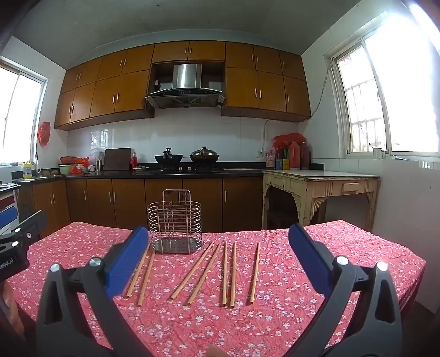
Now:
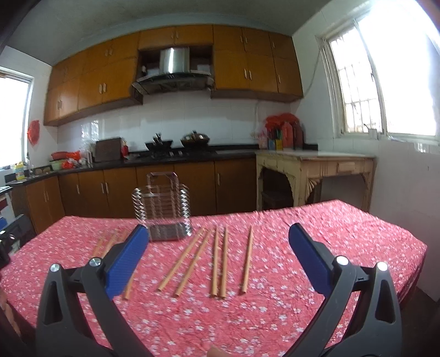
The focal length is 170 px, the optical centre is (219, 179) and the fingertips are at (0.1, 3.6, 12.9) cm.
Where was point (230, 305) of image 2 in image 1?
[238, 314]
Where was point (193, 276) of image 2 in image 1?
[203, 287]
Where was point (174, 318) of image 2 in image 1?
[186, 325]
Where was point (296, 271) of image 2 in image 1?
[299, 285]
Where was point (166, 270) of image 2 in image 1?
[178, 280]
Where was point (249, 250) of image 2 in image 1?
[256, 265]
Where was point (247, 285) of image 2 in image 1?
[254, 296]
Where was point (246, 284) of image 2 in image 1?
[253, 296]
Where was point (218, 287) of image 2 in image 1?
[227, 298]
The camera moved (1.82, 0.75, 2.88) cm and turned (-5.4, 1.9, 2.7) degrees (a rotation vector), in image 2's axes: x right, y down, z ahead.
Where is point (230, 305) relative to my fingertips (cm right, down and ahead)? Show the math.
In image 1: (238, 314)
Lens distortion: too large to triangulate
Depth: about 20.8 cm
Right of the camera: about 1.7 cm
Down from the camera: about 19.6 cm
Offset = (right, down, depth) - fingertips = (1.7, 19.6, 20.8) - (0.1, 3.6, 12.9) = (1.6, 16.0, 7.9) cm
Would the fingertips close on that exact spot? no
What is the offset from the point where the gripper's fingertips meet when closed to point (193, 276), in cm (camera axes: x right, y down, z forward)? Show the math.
In image 1: (203, 287)
Lens distortion: too large to triangulate
Depth: about 28.0 cm
Right of the camera: about -5.0 cm
Down from the camera: about 18.3 cm
Offset = (right, down, depth) - fingertips = (-5.0, 18.3, 28.0) - (0.1, 3.6, 12.9) = (-5.1, 14.7, 15.1) cm
Would the fingertips close on that exact spot? no
